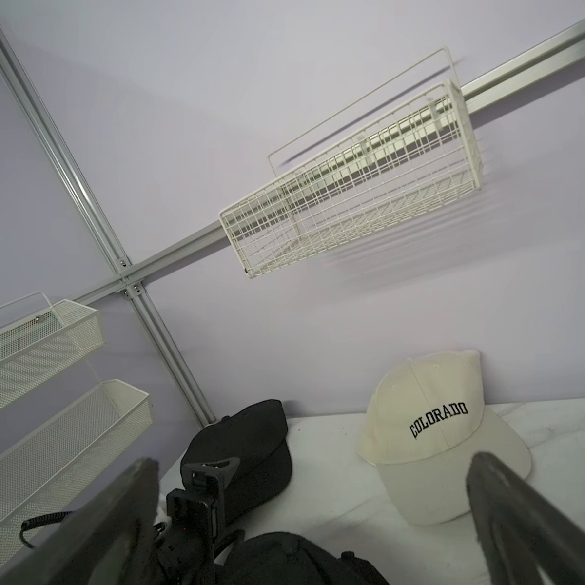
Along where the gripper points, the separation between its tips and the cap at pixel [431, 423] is 25.1 centimeters.
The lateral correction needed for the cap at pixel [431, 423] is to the right.
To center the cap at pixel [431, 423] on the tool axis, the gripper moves 15.7 centimeters to the right and 25.7 centimeters down.
